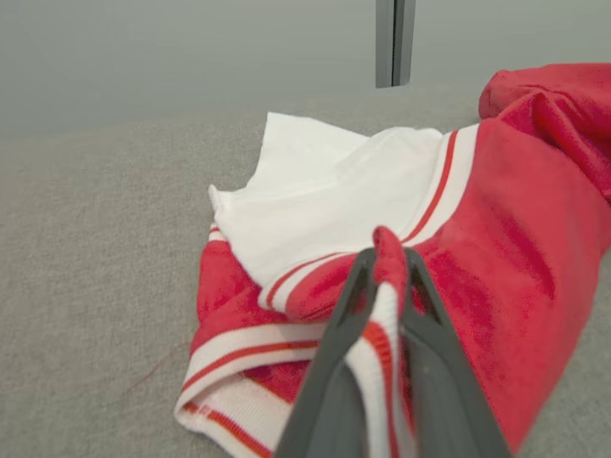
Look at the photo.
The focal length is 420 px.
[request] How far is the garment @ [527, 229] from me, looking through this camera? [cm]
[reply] It's 14.3 centimeters away.
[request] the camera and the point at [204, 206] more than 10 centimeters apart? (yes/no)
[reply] Yes
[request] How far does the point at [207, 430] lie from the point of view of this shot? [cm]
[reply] 14.5 centimeters from the camera.
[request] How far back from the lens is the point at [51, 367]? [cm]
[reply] Looks like 17.6 centimeters.
